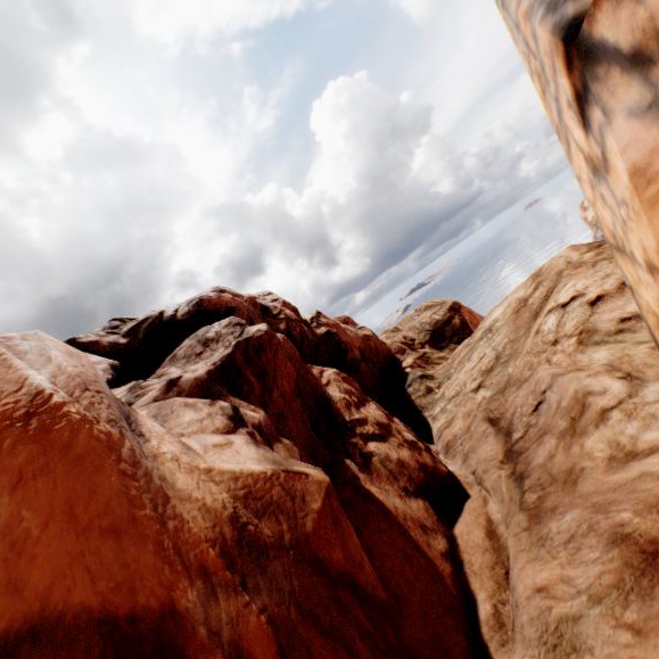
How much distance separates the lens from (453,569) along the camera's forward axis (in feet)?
24.8

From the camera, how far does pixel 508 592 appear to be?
23.7 feet

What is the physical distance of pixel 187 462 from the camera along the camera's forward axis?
264 centimetres

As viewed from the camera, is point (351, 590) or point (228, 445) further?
point (228, 445)

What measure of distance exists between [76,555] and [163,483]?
2.59 feet

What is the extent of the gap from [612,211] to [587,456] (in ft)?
14.5

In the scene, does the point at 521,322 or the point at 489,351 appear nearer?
the point at 521,322

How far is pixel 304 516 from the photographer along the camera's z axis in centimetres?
255

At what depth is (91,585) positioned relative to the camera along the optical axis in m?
1.41

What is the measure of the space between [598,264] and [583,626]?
10.5m

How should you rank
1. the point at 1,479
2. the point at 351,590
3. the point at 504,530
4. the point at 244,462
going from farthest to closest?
the point at 504,530 > the point at 244,462 > the point at 351,590 > the point at 1,479

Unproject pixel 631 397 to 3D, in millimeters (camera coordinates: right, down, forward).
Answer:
(5621, 1271, 6934)

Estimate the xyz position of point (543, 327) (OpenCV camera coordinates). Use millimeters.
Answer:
(6991, -81, 12063)

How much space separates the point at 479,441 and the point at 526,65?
33.3 feet

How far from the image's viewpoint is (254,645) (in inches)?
65.3

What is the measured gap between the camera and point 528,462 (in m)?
8.57

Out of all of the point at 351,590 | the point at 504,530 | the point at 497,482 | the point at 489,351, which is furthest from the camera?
the point at 489,351

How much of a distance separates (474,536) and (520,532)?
5.67 ft

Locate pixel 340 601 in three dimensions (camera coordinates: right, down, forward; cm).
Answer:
(7, 165, 225)

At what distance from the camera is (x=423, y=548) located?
7783mm

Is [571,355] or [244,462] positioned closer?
[244,462]

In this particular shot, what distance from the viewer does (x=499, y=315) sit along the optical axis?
1637cm

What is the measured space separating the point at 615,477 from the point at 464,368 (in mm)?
10465
